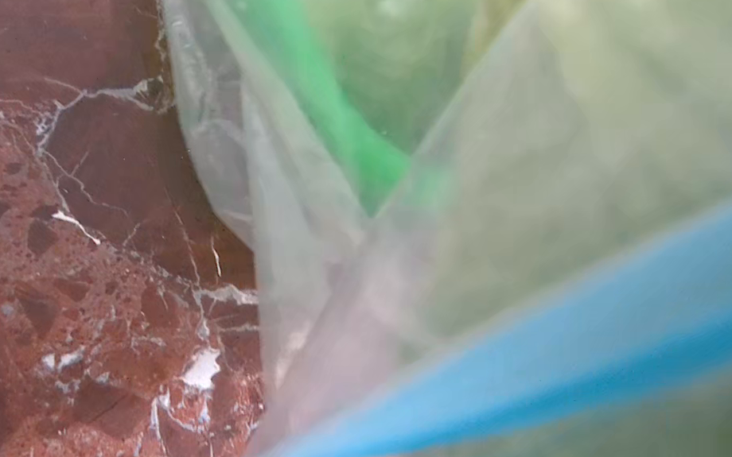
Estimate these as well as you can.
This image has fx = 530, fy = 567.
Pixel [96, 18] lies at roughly eleven inches from the camera.
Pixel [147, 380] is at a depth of nine inches.
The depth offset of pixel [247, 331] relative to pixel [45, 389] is two inches.
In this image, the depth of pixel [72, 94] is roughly ten inches.
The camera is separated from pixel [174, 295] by ten inches.
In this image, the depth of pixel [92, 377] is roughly nine inches.
